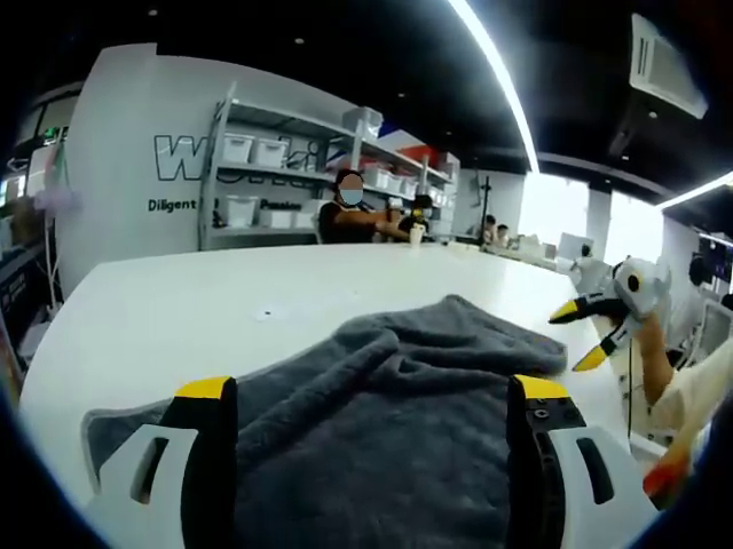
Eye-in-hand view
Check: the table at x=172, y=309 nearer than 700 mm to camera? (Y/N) Y
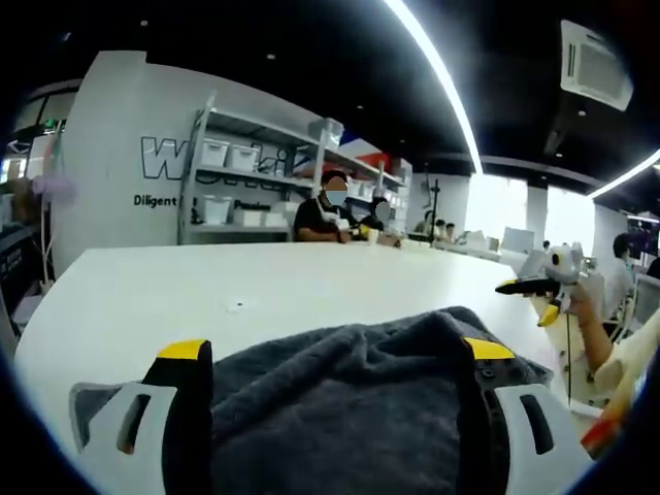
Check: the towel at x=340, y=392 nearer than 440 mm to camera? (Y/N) Y
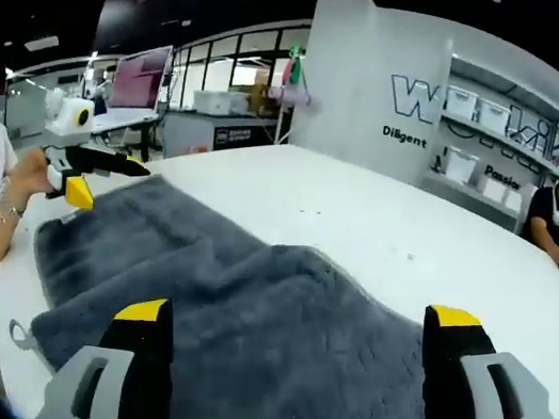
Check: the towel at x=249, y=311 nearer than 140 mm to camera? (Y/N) N
